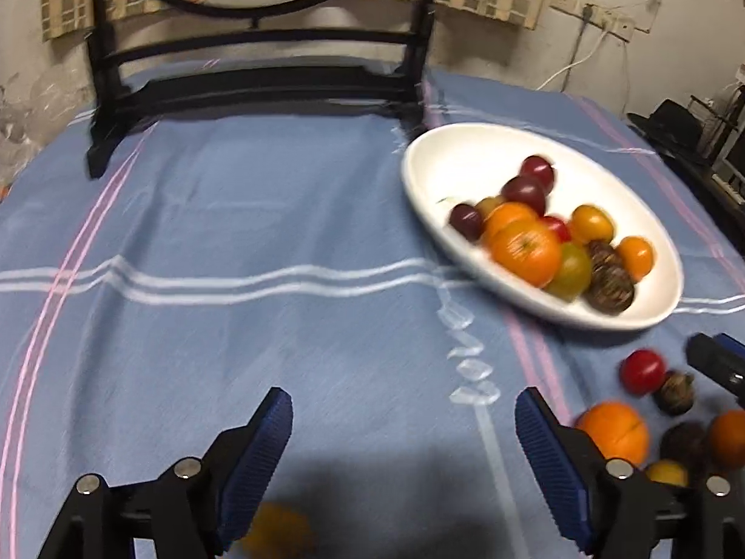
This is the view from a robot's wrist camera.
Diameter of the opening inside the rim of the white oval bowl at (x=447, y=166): 246mm
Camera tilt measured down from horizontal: 48°
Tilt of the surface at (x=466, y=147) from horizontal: 36°
